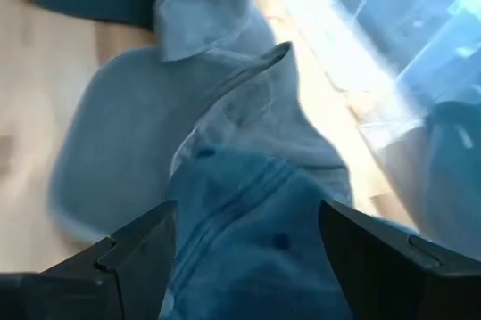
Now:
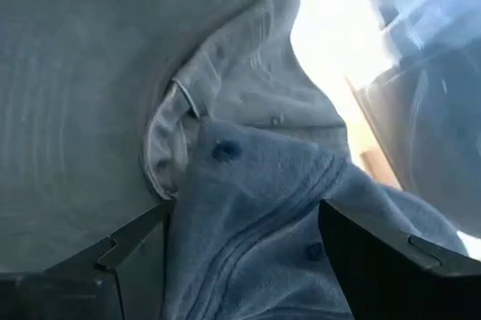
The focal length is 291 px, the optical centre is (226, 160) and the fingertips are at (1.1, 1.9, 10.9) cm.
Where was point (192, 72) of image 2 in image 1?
[208, 120]
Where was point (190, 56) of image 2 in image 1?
[207, 110]
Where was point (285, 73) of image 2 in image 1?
[294, 126]
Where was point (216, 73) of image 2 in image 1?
[228, 122]
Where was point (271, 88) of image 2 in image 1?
[280, 136]
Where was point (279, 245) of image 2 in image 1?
[253, 228]
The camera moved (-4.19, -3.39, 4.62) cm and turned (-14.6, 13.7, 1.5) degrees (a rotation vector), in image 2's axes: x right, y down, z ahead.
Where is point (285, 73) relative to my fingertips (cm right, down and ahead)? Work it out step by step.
Same point in image 1: (294, 126)
Lens distortion: small
Corrected for the turn = (294, 126) rotated by (14.6, -13.7, -1.5) degrees = (223, 48)
Parallax in x = 223 - 285 = -62 px
Pixels from centre = 223 - 226 = -3 px
Depth = (focal length * move right - pixels from centre * move ahead) / parallax = (291 * (-4.19) - (-3) * 4.62) / (-62) = (-1219.29 - (-13.86)) / (-62) = -1205.43 / (-62) = 19.4 cm
Right of the camera = (x - centre x) * depth / focal length = (285 - 226) * 19.4 / 291 = 3.9 cm
Down from the camera = (y - centre y) * depth / focal length = (73 - 160) * 19.4 / 291 = -5.8 cm
From the fingertips = (right, down, depth) - fingertips = (3.9, -5.8, 19.4) - (1.1, 1.9, 10.9) = (2.8, -7.7, 8.5) cm
Is that point where the fingertips would close? no
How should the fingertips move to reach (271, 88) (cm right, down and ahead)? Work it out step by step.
Same point in image 1: (280, 136)
Lens distortion: small
Corrected for the turn = (280, 136) rotated by (14.6, -13.7, -1.5) degrees = (209, 58)
Parallax in x = 209 - 271 = -62 px
Pixels from centre = 209 - 226 = -17 px
Depth = (focal length * move right - pixels from centre * move ahead) / parallax = (291 * (-4.19) - (-17) * 4.62) / (-62) = (-1219.29 - (-78.54)) / (-62) = -1140.75 / (-62) = 18.4 cm
Right of the camera = (x - centre x) * depth / focal length = (271 - 226) * 18.4 / 291 = 2.8 cm
Down from the camera = (y - centre y) * depth / focal length = (88 - 160) * 18.4 / 291 = -4.6 cm
From the fingertips = (right, down, depth) - fingertips = (2.8, -4.6, 18.4) - (1.1, 1.9, 10.9) = (1.7, -6.5, 7.5) cm
Is that point where the fingertips would close? no
